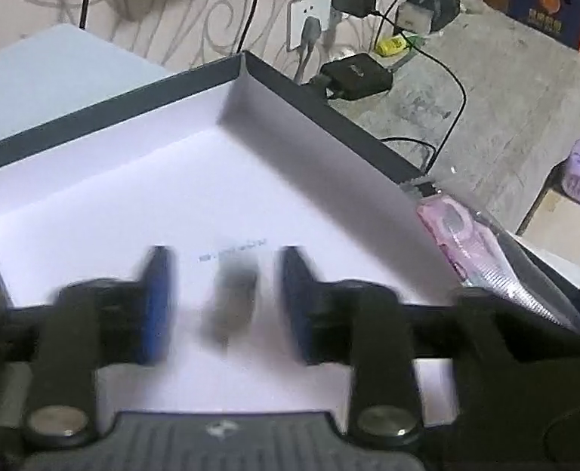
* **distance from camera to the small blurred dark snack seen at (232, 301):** 0.234 m
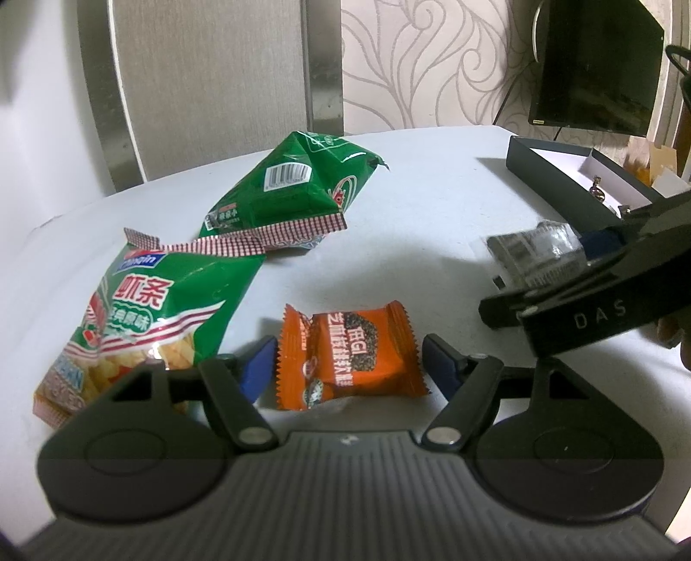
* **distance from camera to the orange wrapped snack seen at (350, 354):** 0.134 m
